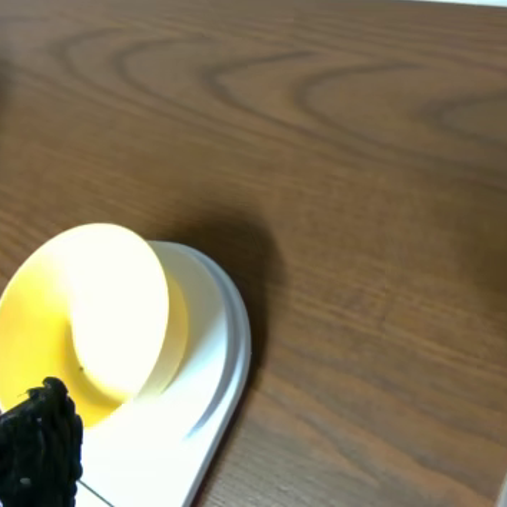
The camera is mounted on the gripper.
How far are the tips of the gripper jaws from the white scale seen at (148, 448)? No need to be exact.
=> 21 centimeters.
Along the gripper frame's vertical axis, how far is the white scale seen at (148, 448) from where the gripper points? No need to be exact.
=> 15 centimeters down.
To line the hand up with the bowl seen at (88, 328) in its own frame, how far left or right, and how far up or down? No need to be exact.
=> 13 centimeters to the left; 10 centimeters down.
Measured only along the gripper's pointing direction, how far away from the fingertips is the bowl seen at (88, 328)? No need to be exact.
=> 18 centimeters.
